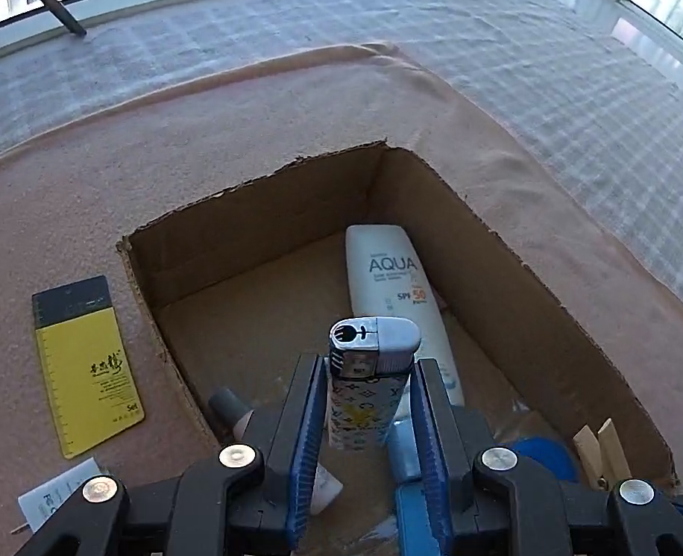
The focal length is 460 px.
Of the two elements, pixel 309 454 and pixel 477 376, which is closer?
pixel 309 454

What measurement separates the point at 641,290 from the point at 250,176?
32.9cm

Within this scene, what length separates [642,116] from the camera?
21.58 inches

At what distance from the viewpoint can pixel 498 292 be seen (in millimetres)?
245

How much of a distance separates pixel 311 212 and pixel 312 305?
0.055 meters

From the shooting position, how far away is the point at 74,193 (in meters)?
0.274

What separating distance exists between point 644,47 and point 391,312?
1067 mm

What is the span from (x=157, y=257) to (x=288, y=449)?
159mm

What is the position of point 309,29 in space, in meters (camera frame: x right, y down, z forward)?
(-0.039, -0.278, 0.462)

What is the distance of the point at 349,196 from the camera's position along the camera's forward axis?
280 mm

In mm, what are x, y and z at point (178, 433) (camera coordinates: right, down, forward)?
(-82, 78, 210)

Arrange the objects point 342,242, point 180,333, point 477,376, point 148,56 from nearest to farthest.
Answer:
1. point 180,333
2. point 477,376
3. point 342,242
4. point 148,56

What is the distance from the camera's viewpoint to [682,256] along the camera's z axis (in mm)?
377

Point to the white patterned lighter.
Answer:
(366,396)

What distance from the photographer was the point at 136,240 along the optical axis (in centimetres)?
19.4

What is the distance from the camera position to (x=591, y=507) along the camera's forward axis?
6.5 cm

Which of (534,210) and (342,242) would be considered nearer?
(342,242)

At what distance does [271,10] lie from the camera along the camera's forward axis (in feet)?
1.556
